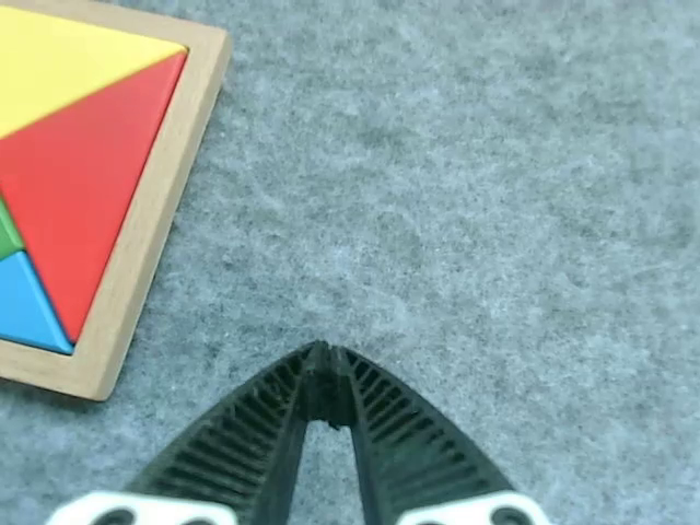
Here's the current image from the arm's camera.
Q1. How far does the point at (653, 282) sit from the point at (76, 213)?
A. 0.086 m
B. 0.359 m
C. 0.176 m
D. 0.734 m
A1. C.

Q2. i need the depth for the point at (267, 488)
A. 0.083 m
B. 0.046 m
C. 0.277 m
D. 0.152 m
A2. A.

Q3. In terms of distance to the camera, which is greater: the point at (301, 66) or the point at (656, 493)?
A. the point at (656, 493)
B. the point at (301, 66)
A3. B.

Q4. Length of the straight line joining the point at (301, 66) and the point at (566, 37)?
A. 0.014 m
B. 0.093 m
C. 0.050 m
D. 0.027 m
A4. B.

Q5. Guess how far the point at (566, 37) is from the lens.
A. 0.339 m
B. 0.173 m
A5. B.

